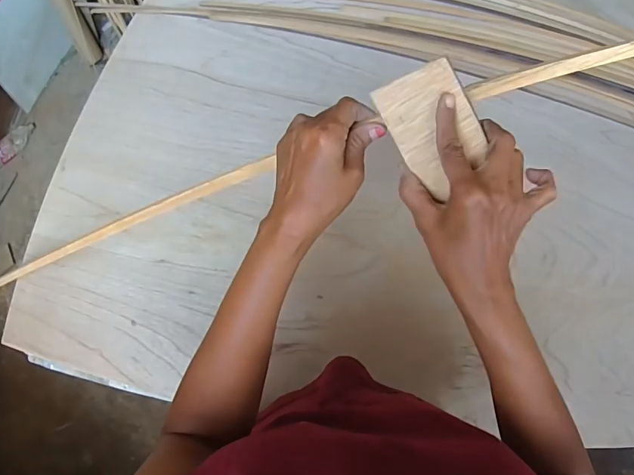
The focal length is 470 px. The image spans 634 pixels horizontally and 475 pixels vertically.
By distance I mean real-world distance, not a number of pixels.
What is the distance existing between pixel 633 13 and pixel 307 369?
105.5 cm

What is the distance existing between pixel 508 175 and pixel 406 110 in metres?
0.087

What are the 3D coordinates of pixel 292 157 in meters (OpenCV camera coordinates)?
(-0.018, -0.059, 0.344)

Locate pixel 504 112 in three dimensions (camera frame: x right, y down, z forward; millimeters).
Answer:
(316, -216, 729)

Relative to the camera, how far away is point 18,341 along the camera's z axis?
0.586 meters

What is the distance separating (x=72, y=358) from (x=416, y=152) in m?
0.539

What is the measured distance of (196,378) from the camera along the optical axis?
0.343 m

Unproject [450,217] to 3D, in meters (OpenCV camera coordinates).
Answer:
(0.090, -0.014, 0.307)

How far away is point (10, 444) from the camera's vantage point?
1188 mm

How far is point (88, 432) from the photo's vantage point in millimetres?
1222

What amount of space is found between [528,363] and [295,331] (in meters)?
0.343

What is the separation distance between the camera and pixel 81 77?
5.510ft

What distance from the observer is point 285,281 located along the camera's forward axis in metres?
0.347

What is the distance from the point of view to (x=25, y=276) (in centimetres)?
61.6

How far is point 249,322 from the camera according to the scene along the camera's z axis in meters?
0.346

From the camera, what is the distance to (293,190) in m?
0.340
